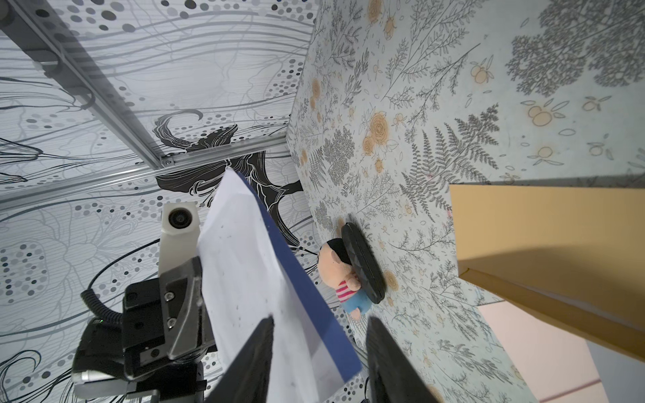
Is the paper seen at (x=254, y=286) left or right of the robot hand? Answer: left
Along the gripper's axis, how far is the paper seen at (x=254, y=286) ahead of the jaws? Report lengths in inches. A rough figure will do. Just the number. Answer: 1
